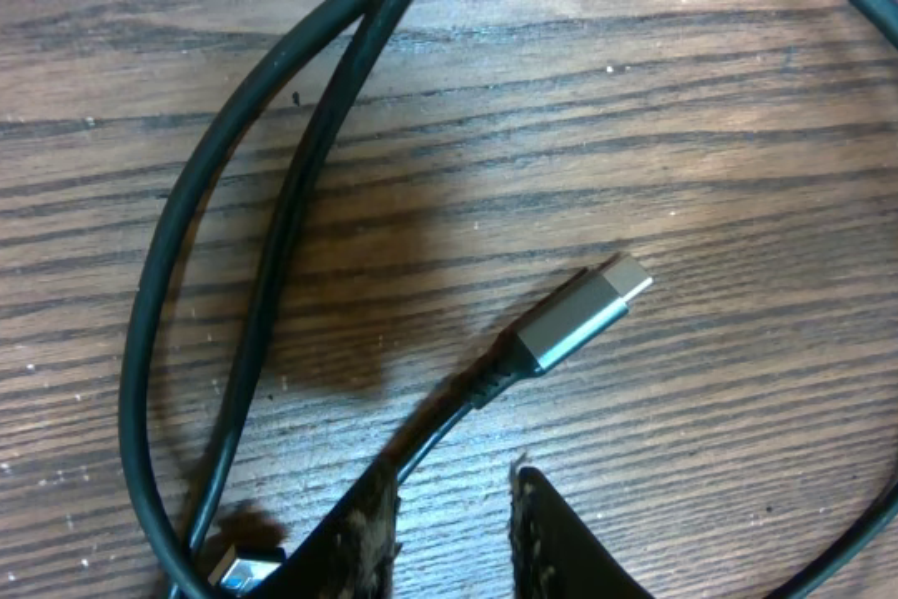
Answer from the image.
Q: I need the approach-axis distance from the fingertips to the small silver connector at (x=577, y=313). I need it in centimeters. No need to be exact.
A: approximately 2 centimeters
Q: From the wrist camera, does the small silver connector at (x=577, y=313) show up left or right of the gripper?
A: right
